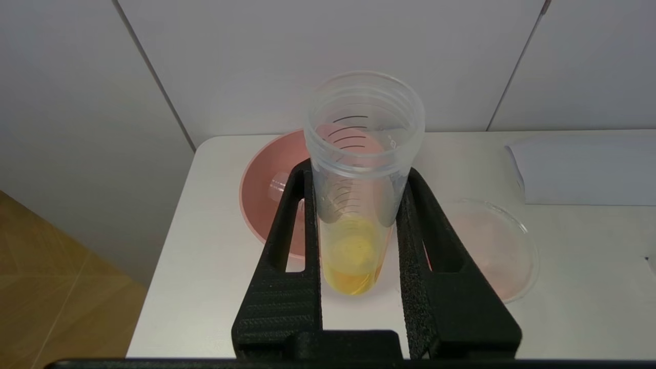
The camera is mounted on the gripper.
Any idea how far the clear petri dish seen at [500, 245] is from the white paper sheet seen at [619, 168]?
19.7 centimetres.
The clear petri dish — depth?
31.9 centimetres.
